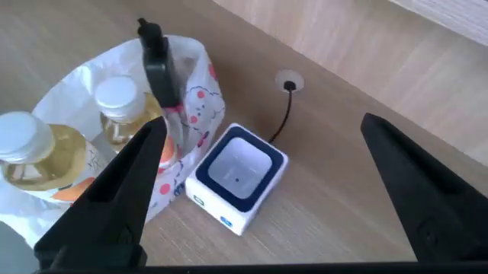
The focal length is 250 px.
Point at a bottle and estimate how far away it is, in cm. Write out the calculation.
Pixel: (53, 163)
Opposite edges: (31, 194), (59, 125)
Size in the image = √((59 - 31)² + (194 - 125)²) = 74 px
Real size ≈ 6.8 cm
Distance from the camera = focal length × real size / size in the image = 250 × 6.8 / 74 = 23.0 cm
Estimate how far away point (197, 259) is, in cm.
31.2
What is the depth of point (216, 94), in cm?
39.1
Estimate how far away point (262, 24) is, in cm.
52.8
